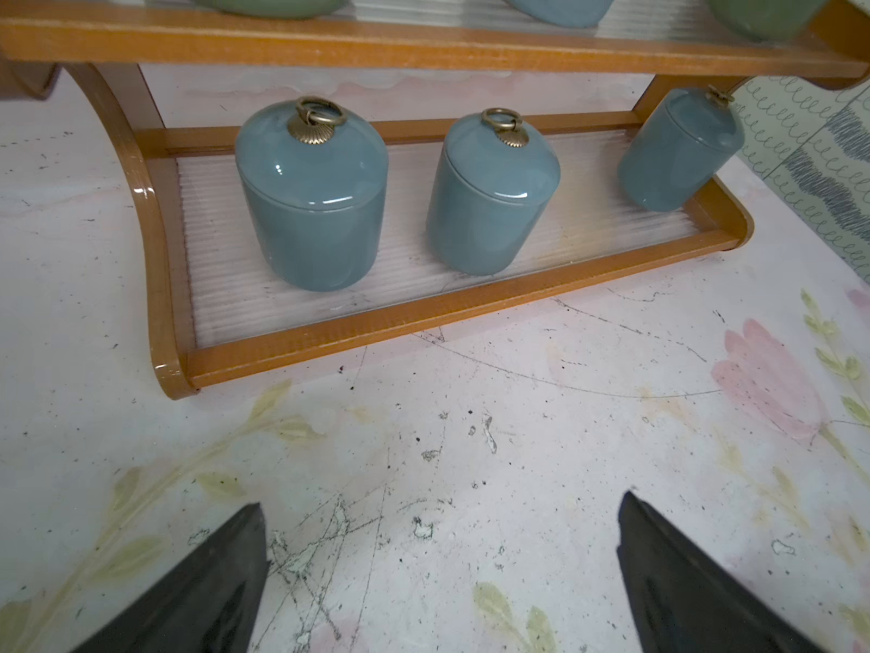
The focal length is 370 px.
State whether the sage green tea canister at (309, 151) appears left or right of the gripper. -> left
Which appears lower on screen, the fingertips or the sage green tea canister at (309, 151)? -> the fingertips
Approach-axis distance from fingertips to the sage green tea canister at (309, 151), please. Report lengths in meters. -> 0.127
